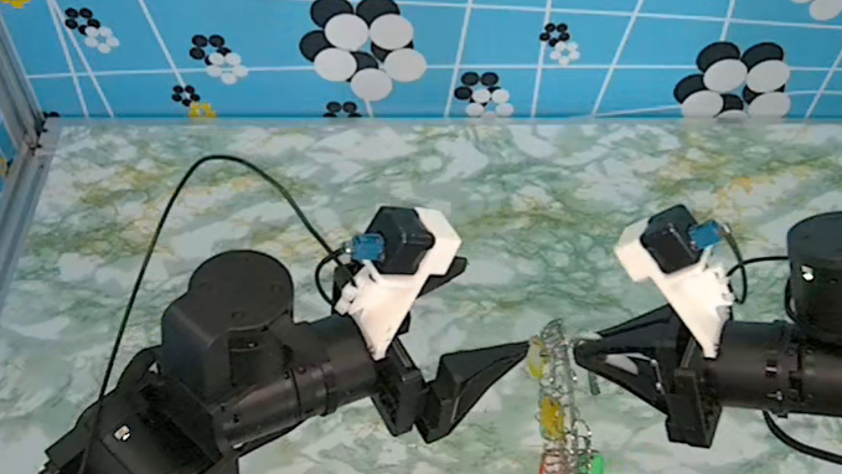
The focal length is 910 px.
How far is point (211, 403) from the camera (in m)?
0.495
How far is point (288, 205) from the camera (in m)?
0.500
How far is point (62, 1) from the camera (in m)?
1.114
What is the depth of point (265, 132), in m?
1.220
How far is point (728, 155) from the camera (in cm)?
118.7
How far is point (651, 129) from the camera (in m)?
1.220
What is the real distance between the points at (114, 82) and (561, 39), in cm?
58.9
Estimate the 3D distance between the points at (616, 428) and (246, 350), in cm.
57.6
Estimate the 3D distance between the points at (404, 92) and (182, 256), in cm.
37.4
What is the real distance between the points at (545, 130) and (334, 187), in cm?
29.4
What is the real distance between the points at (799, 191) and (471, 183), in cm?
41.3
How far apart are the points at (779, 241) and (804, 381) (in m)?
0.590
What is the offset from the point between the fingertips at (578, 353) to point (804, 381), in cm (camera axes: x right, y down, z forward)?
11.6, 0.0, -10.9
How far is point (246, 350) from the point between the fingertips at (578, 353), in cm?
27.5
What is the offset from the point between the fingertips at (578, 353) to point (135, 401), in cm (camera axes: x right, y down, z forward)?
-28.0, 0.6, -13.6
